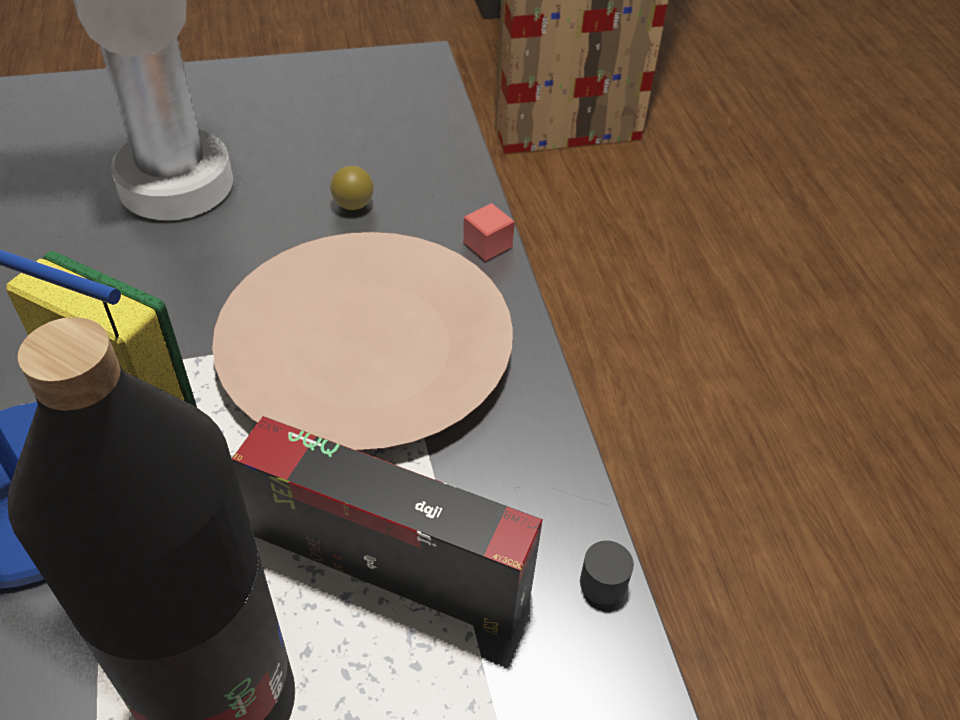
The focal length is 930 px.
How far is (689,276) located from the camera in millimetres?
1831

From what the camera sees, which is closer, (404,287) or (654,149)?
(404,287)

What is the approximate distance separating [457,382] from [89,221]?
1.272 ft

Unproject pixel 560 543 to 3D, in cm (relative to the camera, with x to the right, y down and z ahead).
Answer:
(5.5, 12.6, 63.3)

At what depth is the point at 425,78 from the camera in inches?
39.99

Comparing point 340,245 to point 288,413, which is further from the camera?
point 340,245

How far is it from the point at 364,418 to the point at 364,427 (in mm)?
12

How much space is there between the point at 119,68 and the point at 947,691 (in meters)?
1.29

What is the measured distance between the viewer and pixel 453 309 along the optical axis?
767mm

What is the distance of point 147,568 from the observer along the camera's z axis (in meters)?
0.36

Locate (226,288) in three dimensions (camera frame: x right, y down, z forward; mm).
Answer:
(-216, -61, 787)

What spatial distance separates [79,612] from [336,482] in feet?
0.63

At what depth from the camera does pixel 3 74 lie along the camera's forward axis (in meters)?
2.23

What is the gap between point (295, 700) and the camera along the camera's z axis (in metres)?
0.55

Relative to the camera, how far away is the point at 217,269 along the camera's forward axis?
0.80 metres

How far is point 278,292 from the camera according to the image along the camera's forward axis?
2.520ft

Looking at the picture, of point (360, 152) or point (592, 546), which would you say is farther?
point (360, 152)
